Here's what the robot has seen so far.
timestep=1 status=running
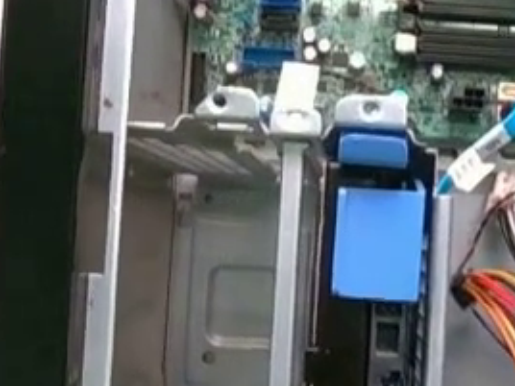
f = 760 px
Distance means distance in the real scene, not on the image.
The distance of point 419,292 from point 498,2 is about 17.6 centimeters.
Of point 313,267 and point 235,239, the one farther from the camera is point 235,239.
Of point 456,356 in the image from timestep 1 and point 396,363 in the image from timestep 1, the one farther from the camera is point 456,356 in the image from timestep 1.
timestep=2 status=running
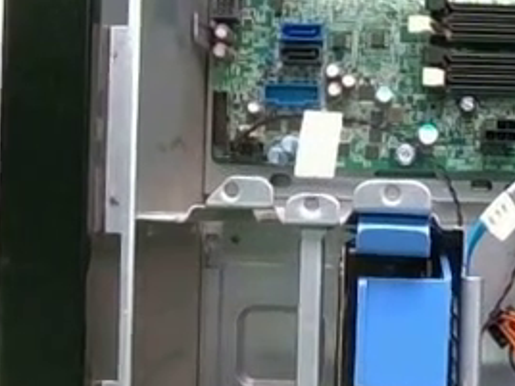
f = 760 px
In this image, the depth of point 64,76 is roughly 16.6 centimeters.
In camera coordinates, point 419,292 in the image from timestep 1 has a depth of 18.5 centimeters.
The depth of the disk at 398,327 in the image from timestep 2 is 16.7 centimeters.
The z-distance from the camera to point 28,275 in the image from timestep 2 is 16.7 centimeters.
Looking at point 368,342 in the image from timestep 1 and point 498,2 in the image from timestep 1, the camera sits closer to point 368,342 in the image from timestep 1.
